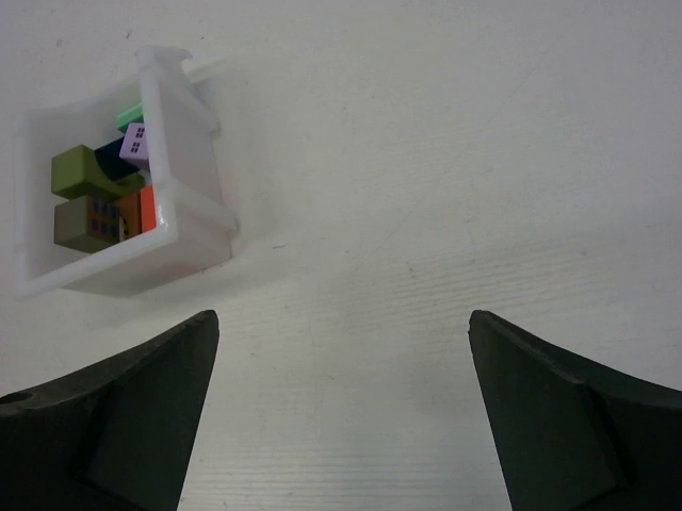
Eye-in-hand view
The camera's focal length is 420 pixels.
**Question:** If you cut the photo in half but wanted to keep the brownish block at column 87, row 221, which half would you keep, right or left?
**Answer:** Left.

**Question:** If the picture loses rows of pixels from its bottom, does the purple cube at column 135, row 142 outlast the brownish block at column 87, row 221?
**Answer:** Yes.

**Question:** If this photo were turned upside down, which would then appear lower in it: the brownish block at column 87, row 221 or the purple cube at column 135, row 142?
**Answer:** The purple cube.

